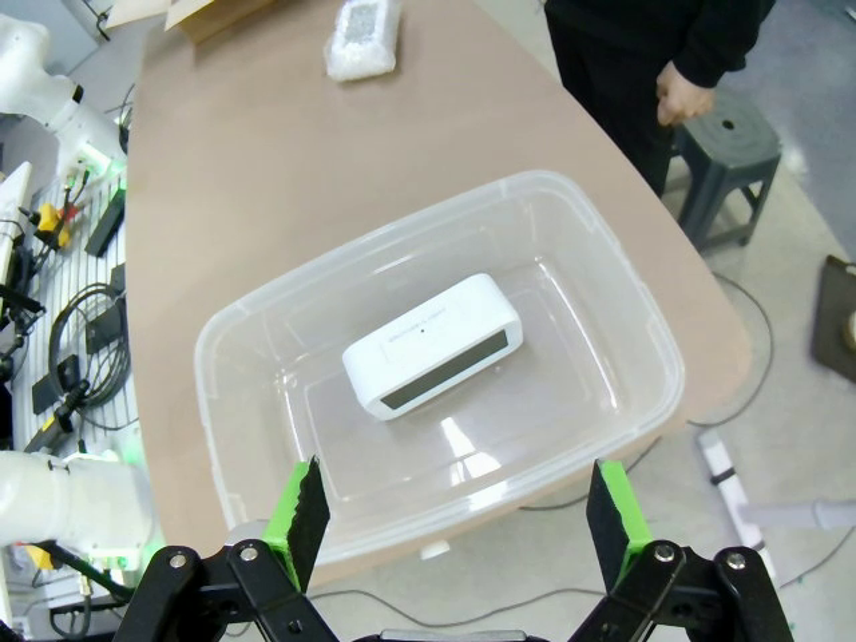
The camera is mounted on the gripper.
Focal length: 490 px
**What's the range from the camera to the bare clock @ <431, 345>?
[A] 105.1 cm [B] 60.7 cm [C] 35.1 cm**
[C]

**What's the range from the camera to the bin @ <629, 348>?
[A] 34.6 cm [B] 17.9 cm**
[A]

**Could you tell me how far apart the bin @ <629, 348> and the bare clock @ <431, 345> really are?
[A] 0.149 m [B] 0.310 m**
[A]

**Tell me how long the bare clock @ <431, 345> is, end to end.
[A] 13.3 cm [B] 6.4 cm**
[A]

